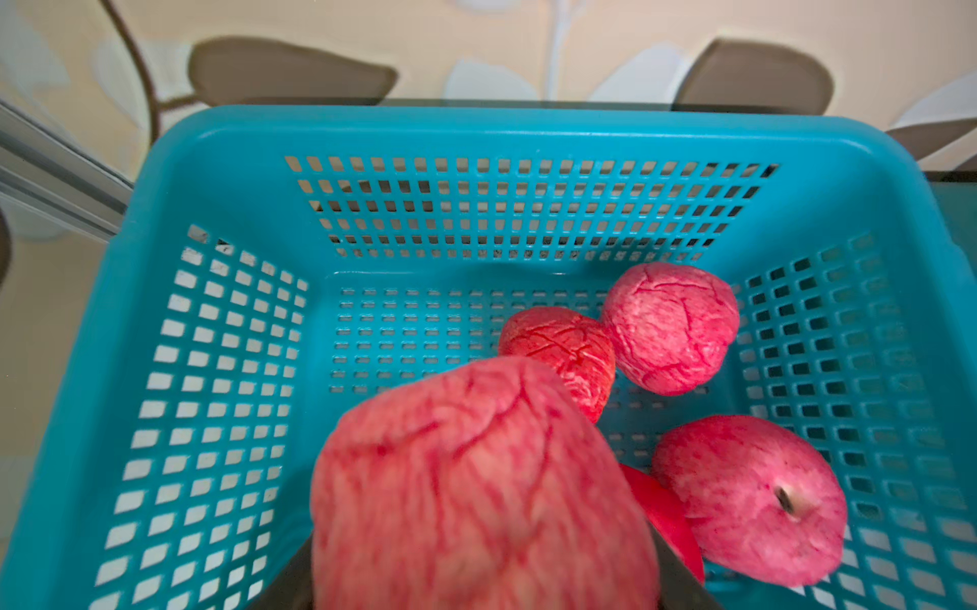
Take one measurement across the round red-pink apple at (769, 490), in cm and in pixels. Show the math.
Real size ≈ 6.6 cm
Edge pixels: (695, 536), (822, 458)
Size in the image = sqrt((822 - 695)^2 + (536 - 458)^2) = 149 px
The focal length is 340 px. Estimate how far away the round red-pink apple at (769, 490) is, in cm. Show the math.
Depth = focal length * real size / size in the image = 340 * 6.6 / 149 = 15.1 cm
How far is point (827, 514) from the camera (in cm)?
14.9
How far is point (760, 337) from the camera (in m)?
0.213
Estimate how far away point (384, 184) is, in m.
0.187
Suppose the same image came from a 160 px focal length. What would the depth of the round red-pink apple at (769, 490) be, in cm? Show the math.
Depth = focal length * real size / size in the image = 160 * 6.6 / 149 = 7.1 cm
